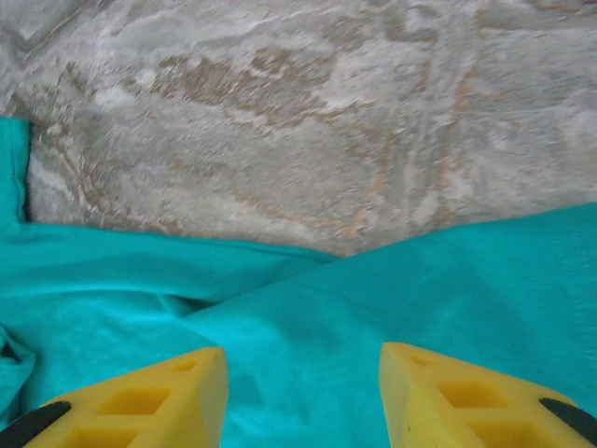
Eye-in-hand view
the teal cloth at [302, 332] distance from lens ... 17 centimetres
